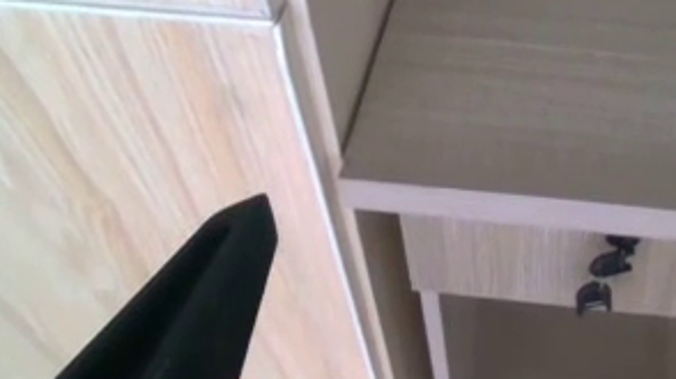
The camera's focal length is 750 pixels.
Looking through the camera, the spot at pixel (373, 198) is about 18.5 inches away.
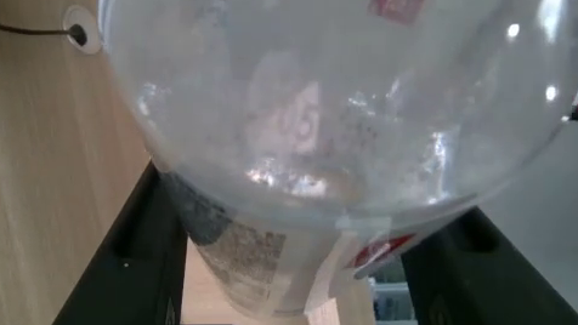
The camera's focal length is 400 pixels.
Looking through the camera, the spot at pixel (226, 315) is about 19.4 inches away.
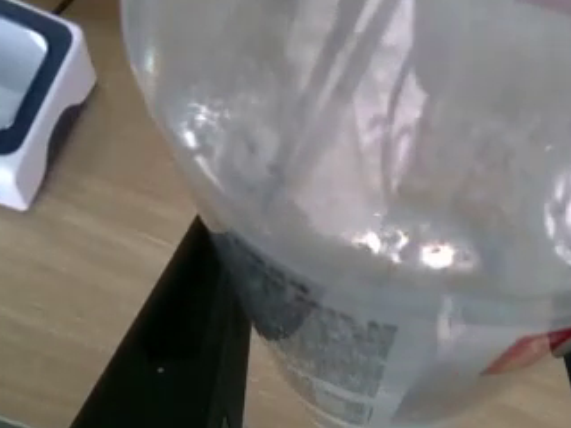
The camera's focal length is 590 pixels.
Looking through the camera, the spot at pixel (2, 362) is about 14.8 inches away.
